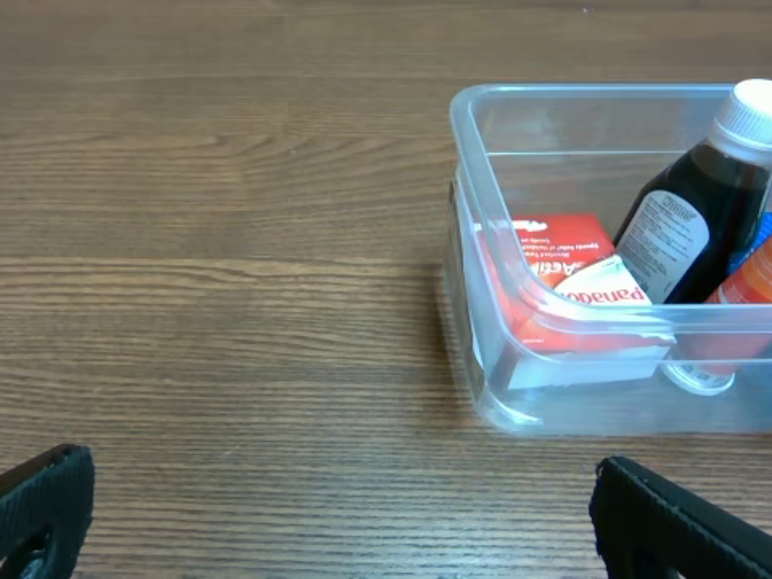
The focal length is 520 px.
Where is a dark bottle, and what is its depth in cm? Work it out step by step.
Position in the image: (695, 214)
Endpoints: (680, 159), (758, 219)
Span in the image = sqrt((758 - 680)^2 + (219 - 159)^2) = 98 px
Real span: about 4.0 cm
Distance = focal length * real span / span in the image = 520 * 4.0 / 98 = 21.2 cm
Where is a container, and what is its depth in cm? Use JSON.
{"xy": [566, 145], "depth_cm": 25.4}
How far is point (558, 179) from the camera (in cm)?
26.9
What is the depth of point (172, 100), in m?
0.40
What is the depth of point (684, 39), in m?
0.50
